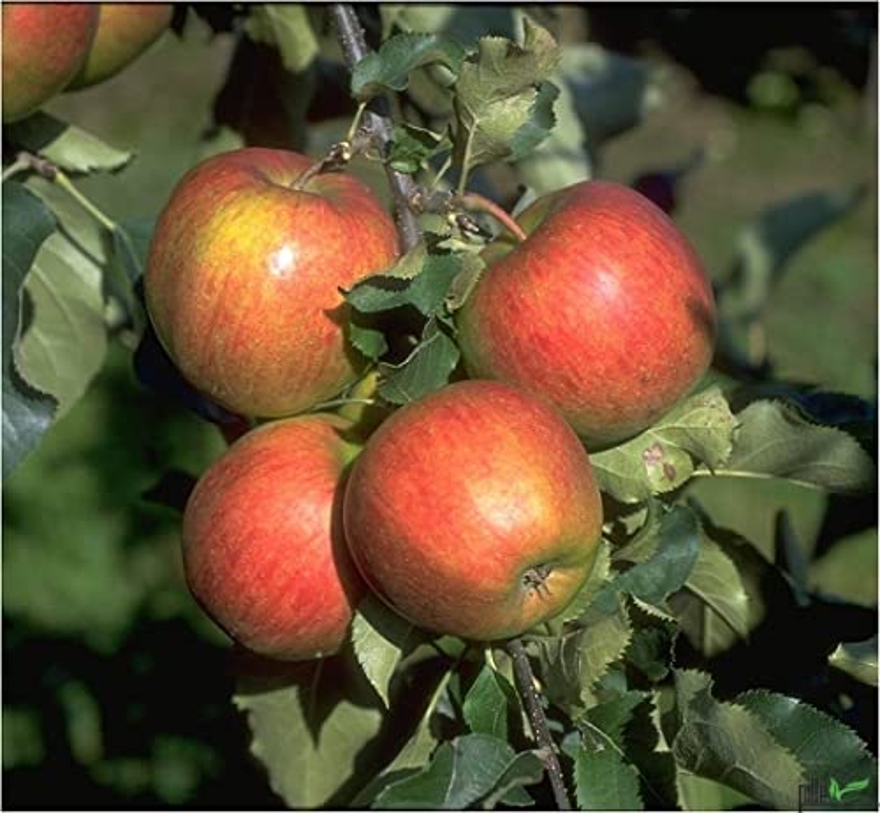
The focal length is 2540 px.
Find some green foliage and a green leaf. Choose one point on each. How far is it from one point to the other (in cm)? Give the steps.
Green foliage: at (504, 99), depth ≈ 70.1 cm
Green leaf: at (66, 303), depth ≈ 86.8 cm
Gap in the image plane ≈ 15.4 cm
Depth gap = 86.8 - 70.1 = 16.7 cm
Distance = sqrt(gap in the image plane^2 + depth gap^2) = sqrt(15.4^2 + 16.7^2) = 22.7 cm
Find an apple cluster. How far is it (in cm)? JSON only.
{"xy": [440, 454], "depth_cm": 66.2}
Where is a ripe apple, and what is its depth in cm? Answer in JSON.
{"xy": [264, 278], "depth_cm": 69.7}
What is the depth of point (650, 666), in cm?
70.4
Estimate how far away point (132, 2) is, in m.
0.857
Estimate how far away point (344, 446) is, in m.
0.720
